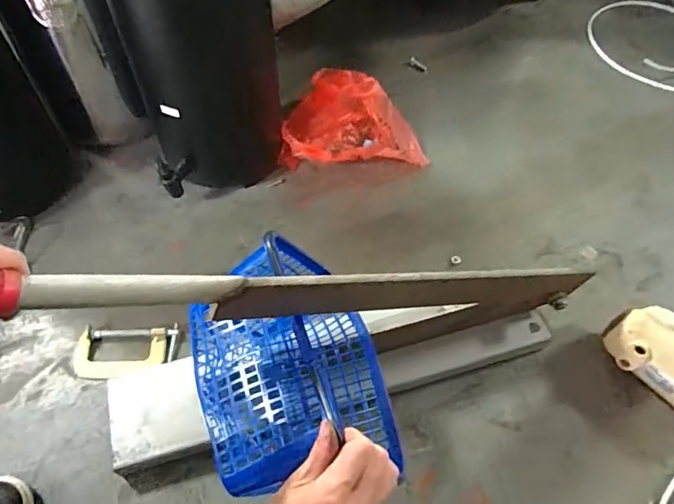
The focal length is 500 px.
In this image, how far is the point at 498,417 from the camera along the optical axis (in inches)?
26.75

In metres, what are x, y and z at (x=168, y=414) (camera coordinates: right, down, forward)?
(-0.214, 0.207, 0.631)

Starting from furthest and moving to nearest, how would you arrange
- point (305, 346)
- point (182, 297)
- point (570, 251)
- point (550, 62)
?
point (550, 62), point (570, 251), point (305, 346), point (182, 297)

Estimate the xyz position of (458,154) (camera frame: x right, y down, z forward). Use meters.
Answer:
(0.230, -0.184, 0.958)

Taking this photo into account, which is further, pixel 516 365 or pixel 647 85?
pixel 647 85

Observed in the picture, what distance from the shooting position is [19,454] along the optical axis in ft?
2.07

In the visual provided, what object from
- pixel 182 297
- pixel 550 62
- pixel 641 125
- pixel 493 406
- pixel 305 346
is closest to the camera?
pixel 182 297

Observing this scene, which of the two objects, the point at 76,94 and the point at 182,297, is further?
the point at 76,94

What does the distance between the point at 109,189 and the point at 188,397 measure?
1.407 feet

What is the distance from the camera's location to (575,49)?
1.16 m

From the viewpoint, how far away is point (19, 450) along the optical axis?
2.083ft

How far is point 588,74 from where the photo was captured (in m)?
1.11

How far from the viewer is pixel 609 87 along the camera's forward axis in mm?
1089

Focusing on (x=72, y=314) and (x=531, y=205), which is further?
(x=531, y=205)

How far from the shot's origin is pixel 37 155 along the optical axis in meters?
0.89

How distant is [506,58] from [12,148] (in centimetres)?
103.7

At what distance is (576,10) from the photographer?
1.22 m

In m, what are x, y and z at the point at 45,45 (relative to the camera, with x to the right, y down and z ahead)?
(-0.486, -0.344, 0.816)

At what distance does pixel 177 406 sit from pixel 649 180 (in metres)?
0.89

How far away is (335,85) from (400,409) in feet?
1.95

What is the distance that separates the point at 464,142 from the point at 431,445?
1.896 feet

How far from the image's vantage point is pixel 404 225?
87.2cm

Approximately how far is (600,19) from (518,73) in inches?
13.02
